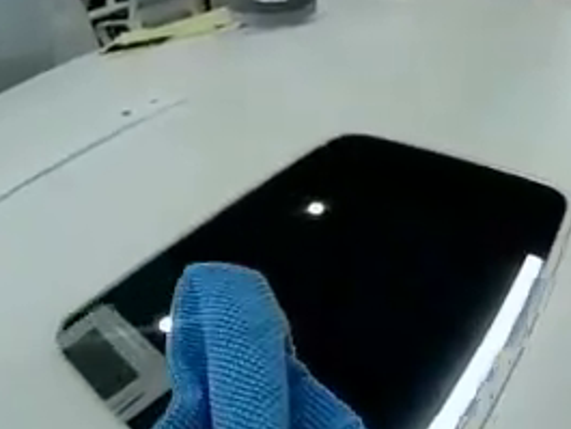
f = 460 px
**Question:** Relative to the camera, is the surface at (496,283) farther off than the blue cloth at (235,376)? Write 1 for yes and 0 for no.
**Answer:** 1

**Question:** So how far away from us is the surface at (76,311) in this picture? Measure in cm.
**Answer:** Looks like 19.1 cm.

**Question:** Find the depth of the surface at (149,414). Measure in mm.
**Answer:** About 141 mm.

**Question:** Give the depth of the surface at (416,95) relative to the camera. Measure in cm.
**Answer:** About 37.3 cm.

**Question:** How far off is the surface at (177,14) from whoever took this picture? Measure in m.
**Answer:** That's 2.608 m.

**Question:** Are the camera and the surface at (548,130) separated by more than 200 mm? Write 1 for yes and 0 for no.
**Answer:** 1

